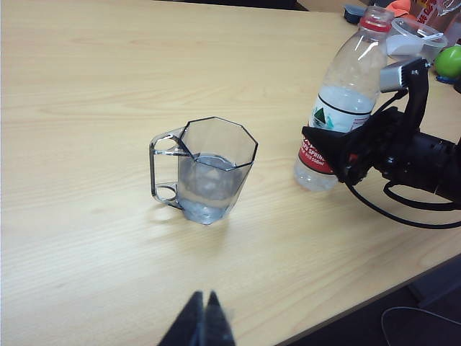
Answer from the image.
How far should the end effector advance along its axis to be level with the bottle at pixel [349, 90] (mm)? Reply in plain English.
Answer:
The along-axis distance from the fingertips to the bottle at pixel [349, 90] works out to 297 mm.
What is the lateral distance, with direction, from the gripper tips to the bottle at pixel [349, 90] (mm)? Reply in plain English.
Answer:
I need to move sideways to line up with the bottle at pixel [349, 90], and the move is 131 mm to the right.
